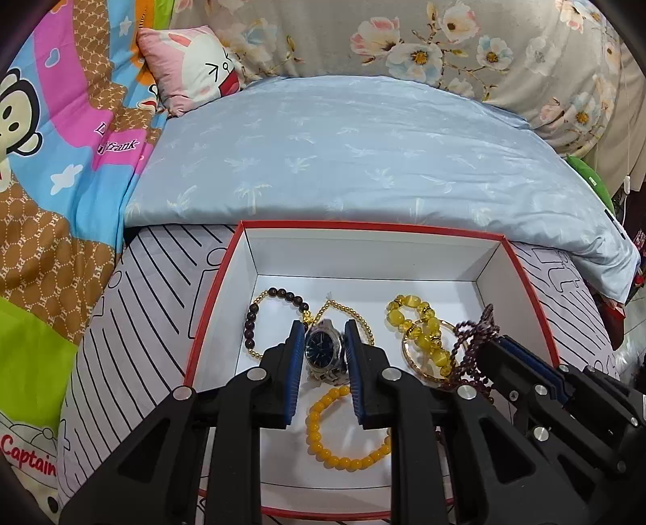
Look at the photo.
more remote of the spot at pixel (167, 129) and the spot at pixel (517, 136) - The spot at pixel (517, 136).
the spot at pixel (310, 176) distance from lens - 278 mm.
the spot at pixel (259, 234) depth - 189 mm.
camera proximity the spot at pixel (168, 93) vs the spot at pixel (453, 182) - The spot at pixel (453, 182).
